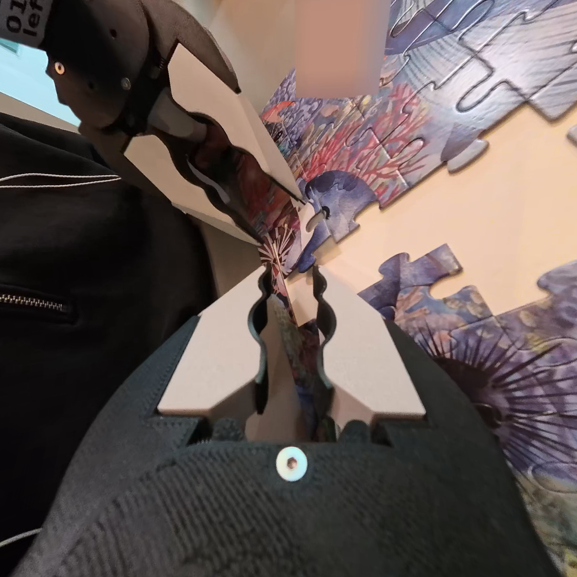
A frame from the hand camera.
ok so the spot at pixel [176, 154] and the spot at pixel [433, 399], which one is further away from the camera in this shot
spot at pixel [176, 154]
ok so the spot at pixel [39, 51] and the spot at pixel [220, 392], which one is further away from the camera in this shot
spot at pixel [39, 51]
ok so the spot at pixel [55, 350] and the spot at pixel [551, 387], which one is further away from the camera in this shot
spot at pixel [55, 350]
